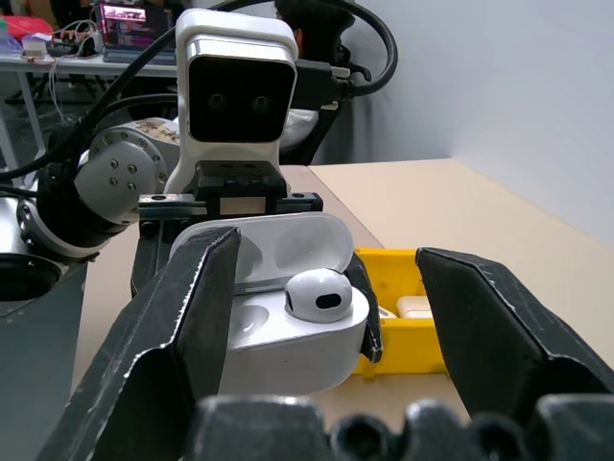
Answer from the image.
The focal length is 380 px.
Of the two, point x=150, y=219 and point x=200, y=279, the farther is point x=150, y=219.
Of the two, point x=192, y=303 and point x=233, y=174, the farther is point x=233, y=174.
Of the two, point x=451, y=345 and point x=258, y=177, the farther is point x=258, y=177.
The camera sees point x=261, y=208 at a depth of 16 centimeters.
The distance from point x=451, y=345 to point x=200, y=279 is 6 centimeters.
